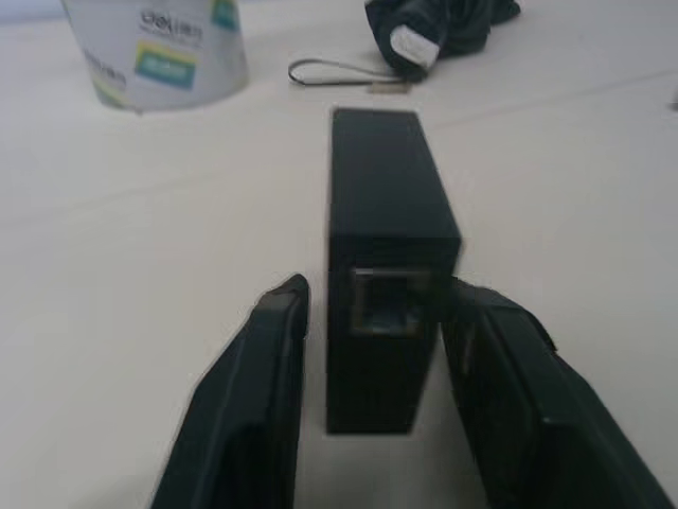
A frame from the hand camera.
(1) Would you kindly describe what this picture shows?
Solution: A dark rectangular block sits between two black gripper fingers above a pale surface, with a white, labelled roll-like or tub-like object and a dark fabric bundle with a strap loop in the background.
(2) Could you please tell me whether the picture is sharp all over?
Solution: No, the image is rather soft, and the items in the background look blurry.
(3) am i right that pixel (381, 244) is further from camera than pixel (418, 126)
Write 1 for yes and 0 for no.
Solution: 0
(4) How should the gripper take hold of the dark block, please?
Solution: Close the two fingers gently and evenly on the block's opposite sides, keeping it upright.
